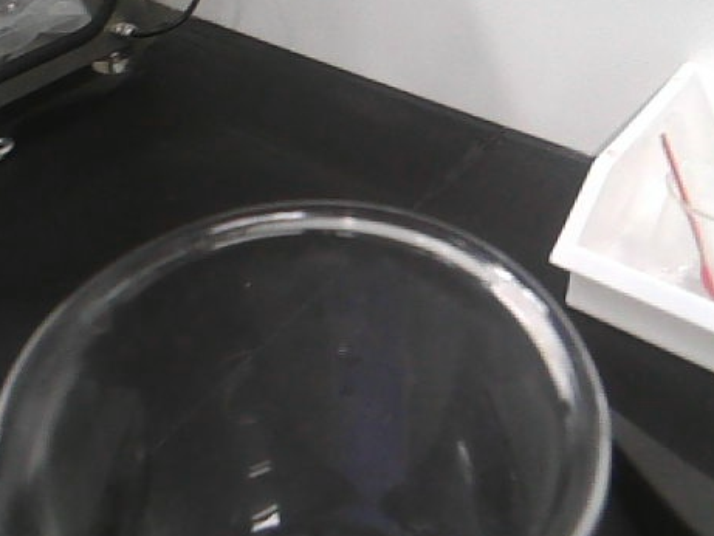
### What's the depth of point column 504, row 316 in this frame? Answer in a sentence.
Point column 504, row 316 lies at roughly 104 millimetres from the camera.

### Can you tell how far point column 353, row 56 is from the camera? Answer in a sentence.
From where the picture was taken, point column 353, row 56 is about 831 millimetres away.

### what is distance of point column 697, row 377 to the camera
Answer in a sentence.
The depth at point column 697, row 377 is 533 millimetres.

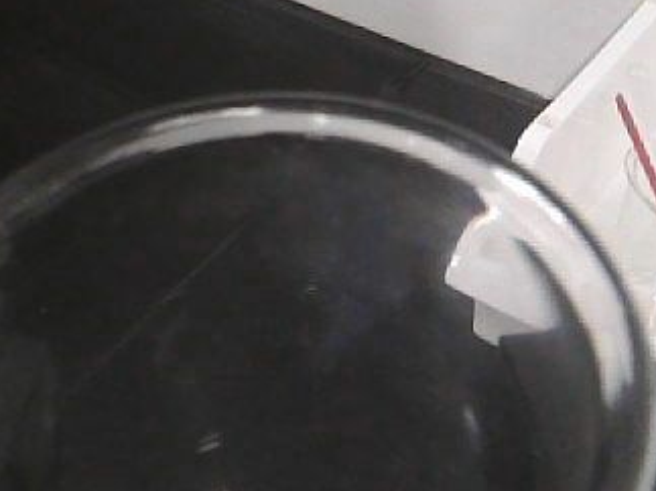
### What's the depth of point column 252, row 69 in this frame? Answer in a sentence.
Point column 252, row 69 lies at roughly 682 millimetres from the camera.

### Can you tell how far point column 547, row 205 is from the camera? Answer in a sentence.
From where the picture was taken, point column 547, row 205 is about 104 millimetres away.

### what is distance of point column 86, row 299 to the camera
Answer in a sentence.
The depth at point column 86, row 299 is 107 millimetres.

